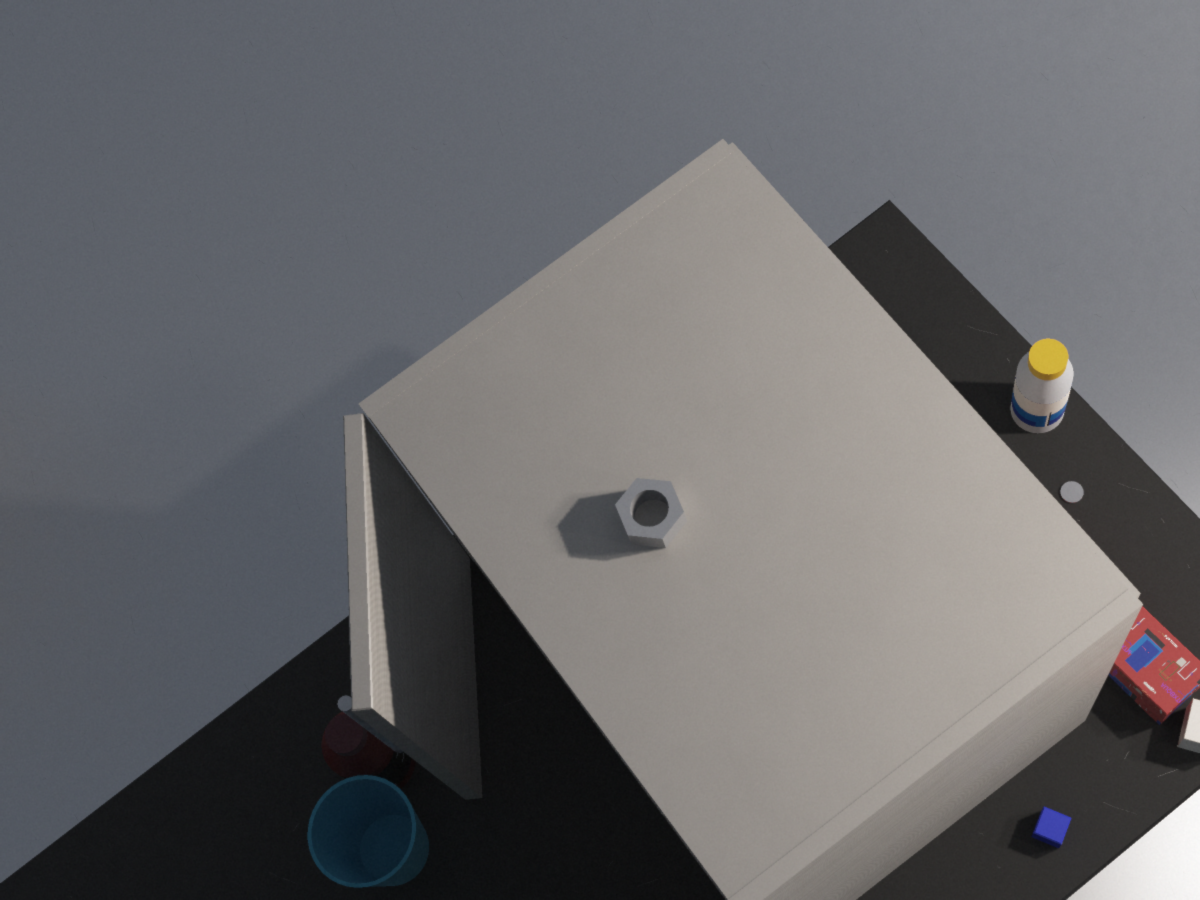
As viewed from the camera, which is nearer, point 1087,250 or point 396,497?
point 396,497

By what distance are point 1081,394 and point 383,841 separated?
1.143 m

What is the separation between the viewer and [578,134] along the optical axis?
2.487 metres

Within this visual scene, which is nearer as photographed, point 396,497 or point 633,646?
point 633,646

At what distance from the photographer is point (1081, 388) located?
226.7 cm

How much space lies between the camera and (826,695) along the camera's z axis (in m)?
1.143

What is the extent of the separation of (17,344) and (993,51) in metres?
1.354

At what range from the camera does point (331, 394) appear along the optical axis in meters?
2.409

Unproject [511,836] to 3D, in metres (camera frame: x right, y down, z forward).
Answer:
(-0.071, 0.310, 1.493)

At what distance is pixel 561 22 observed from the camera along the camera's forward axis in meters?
2.550

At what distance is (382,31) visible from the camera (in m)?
2.586

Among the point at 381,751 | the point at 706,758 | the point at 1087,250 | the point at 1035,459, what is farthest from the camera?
the point at 1087,250

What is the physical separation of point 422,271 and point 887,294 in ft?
3.207

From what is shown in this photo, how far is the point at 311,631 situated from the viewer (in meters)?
2.303

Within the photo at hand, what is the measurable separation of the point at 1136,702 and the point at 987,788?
0.151 m

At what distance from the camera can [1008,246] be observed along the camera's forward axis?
7.690ft

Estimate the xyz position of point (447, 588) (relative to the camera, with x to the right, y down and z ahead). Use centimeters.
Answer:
(-12.0, 10.9, 146.6)
